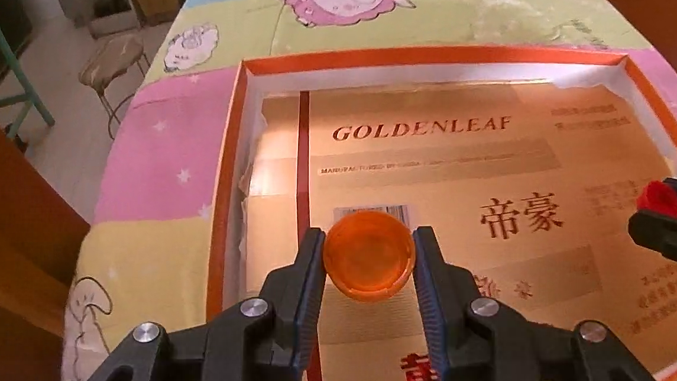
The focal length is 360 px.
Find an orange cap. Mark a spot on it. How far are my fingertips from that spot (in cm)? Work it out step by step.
Where the fingertips would meet: at (370, 238), depth ~ 13.1 cm
Orange cap: at (369, 247), depth ~ 11.1 cm
Ahead = object depth - fingertip depth = 11.1 - 13.1 = -2.0 cm
Right of the fingertips ~ 0.0 cm
Down from the fingertips ~ -0.2 cm
Distance = sqrt(ahead**2 + right**2 + down**2) = sqrt((-2.0)**2 + 0.0**2 + (-0.2)**2) = 2.0 cm
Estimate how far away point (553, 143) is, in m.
0.21
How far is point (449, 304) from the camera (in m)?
0.08
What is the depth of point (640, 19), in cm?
56.1
